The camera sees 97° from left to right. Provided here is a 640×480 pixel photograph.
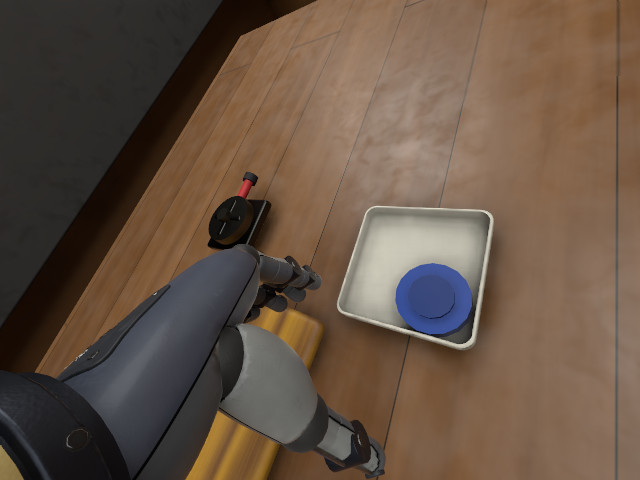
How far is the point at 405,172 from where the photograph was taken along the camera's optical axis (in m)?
0.356

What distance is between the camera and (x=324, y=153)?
44.9 cm

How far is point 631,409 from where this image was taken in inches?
7.27

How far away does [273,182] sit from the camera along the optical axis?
1.574 feet

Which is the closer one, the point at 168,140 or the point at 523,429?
the point at 523,429

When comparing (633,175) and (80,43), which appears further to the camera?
(80,43)

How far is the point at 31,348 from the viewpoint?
3.251 feet

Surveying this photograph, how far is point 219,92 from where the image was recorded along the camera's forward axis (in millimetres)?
780

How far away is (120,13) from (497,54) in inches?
44.02

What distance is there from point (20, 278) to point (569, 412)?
115.0 cm

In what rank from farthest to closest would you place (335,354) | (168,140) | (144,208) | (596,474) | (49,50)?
(168,140) > (49,50) > (144,208) > (335,354) > (596,474)

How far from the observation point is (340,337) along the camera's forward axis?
0.302 m

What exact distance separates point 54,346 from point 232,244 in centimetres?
52.0

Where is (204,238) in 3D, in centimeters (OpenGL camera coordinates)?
(-20.7, 0.3, -50.5)

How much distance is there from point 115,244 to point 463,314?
2.461 ft

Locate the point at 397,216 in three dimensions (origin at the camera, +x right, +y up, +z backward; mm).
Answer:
(90, 27, -327)

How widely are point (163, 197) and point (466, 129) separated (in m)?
0.631

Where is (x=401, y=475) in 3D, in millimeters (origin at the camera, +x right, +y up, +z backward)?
(66, -190, -226)

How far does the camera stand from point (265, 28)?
828mm

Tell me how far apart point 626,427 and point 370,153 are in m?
0.351

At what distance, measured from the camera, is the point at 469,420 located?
22.1cm

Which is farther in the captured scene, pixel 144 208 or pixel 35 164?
pixel 35 164

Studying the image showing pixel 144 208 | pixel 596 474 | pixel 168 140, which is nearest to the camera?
pixel 596 474
